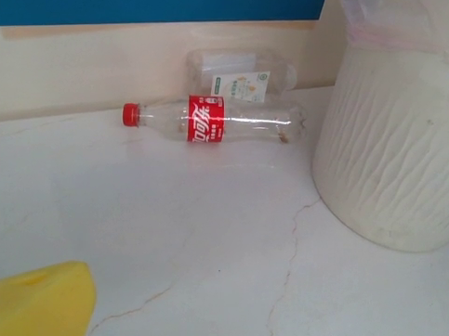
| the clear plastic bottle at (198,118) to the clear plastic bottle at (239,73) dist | 10 centimeters |
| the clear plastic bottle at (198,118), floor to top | 6 centimeters |
